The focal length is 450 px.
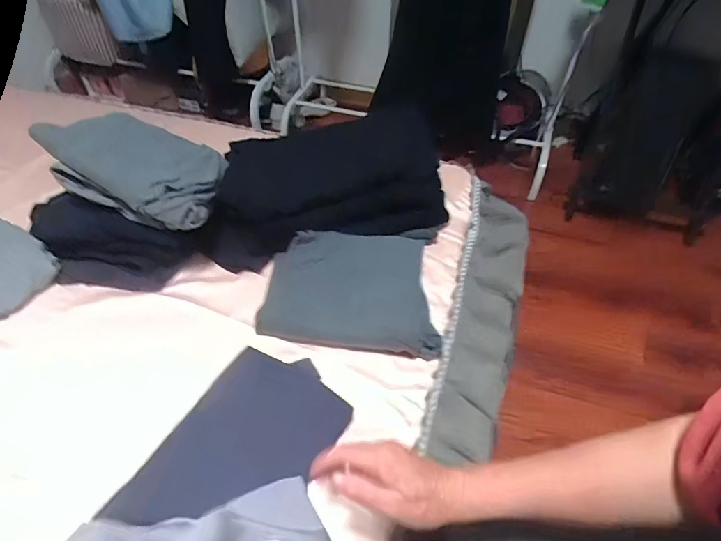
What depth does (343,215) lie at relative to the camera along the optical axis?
2.416 ft

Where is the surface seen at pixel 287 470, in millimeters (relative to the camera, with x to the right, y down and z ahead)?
(-122, 335, 744)

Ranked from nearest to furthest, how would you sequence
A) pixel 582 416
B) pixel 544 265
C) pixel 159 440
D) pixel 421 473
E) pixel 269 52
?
pixel 421 473 → pixel 159 440 → pixel 582 416 → pixel 544 265 → pixel 269 52

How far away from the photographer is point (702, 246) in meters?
1.499

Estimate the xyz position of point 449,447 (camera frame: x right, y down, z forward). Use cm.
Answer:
(12.1, 24.2, 60.7)

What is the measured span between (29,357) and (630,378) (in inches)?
52.16

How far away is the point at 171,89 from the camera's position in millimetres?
1984

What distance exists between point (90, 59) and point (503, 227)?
2.087 metres

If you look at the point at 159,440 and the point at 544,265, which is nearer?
the point at 159,440

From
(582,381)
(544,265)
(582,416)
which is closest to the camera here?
(582,416)

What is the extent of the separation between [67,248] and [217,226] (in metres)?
0.227

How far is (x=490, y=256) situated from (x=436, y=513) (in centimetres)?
56.4

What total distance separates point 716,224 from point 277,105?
1696 mm

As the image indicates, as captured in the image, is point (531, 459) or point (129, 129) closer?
point (531, 459)

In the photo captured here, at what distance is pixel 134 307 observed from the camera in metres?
0.693

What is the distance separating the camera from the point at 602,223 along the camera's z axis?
5.002 feet

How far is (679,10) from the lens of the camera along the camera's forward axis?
1.245 m

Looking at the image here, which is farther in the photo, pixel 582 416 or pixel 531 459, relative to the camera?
pixel 582 416

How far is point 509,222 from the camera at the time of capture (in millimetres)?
959

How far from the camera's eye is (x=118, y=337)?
0.653 metres

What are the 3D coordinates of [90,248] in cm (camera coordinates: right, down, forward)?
(-41.5, -3.4, 68.6)

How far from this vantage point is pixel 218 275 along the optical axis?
736 mm

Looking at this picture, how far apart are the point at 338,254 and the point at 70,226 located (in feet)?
1.334
